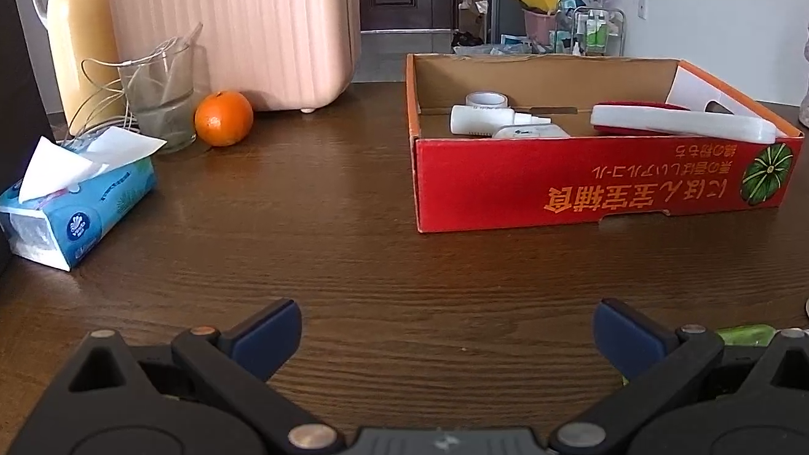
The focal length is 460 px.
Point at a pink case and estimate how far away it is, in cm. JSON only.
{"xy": [236, 8], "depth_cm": 43.4}
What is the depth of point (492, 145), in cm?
28.1
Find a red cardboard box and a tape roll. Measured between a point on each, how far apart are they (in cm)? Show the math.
Red cardboard box: pixel (599, 186), depth ≈ 30.6 cm
Tape roll: pixel (487, 100), depth ≈ 47.9 cm
Difference across the image ≈ 11.2 cm
Depth difference = 47.9 − 30.6 = 17.3 cm
Distance = √(difference across the image² + depth difference²) = √(11.2² + 17.3²) = 20.6 cm
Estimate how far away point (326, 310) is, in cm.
25.2
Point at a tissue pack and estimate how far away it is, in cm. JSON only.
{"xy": [77, 211], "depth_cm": 26.5}
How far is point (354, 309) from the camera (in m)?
0.253
